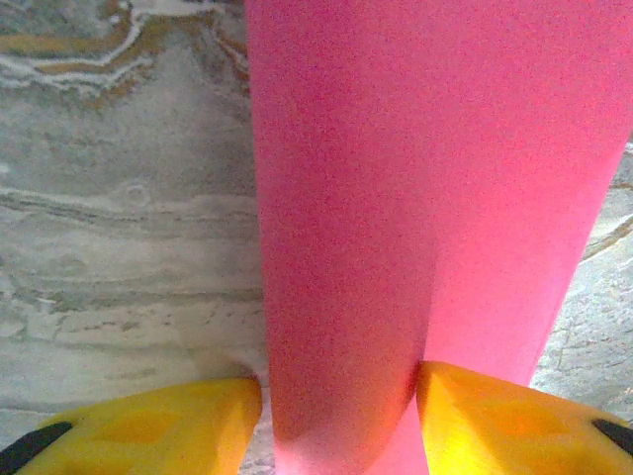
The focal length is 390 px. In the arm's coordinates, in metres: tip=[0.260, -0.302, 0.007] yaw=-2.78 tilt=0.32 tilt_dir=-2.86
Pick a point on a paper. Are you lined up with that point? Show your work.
Paper: pixel (396, 197)
Spot straight below the gripper: (326, 384)
Error right in the picture ≈ 0.012 m
Error up in the picture ≈ 0.048 m
Picture right, in the arm's axes = (cos(yaw), sin(yaw)) = (cos(-2.78), sin(-2.78)) = (-0.935, -0.354)
Picture up, in the arm's axes = (-sin(yaw), cos(yaw)) = (0.354, -0.935)
Move = error right · picture right + error up · picture up = 0.012 · (-0.935, -0.354) + 0.048 · (0.354, -0.935) = (0.006, -0.049) m
New position = tip + move = (0.260, -0.302) + (0.006, -0.049) = (0.266, -0.351) m
Distance to move = √(0.006² + (-0.049)²) = 0.049 m
Lined up (within 0.02 m)? 0.049 ≥ 0.02, so no
